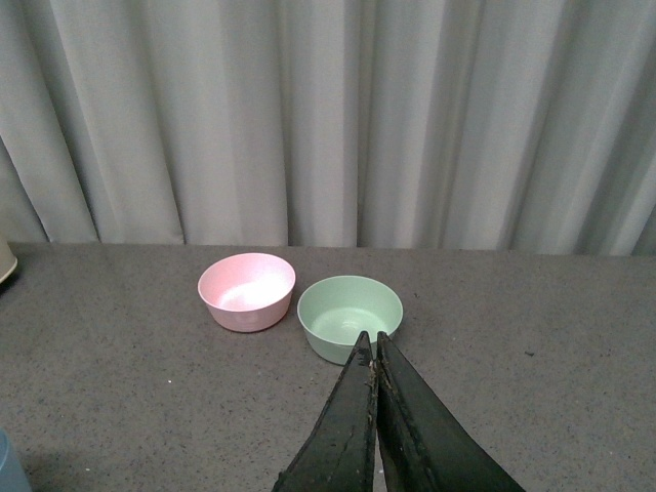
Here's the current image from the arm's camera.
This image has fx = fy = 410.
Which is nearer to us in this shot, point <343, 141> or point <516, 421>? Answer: Point <516, 421>
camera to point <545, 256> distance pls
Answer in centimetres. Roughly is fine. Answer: 66 cm
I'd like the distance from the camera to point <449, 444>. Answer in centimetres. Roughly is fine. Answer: 6 cm
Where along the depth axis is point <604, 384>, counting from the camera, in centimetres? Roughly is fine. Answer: 43 cm
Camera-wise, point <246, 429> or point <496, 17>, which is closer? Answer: Point <246, 429>
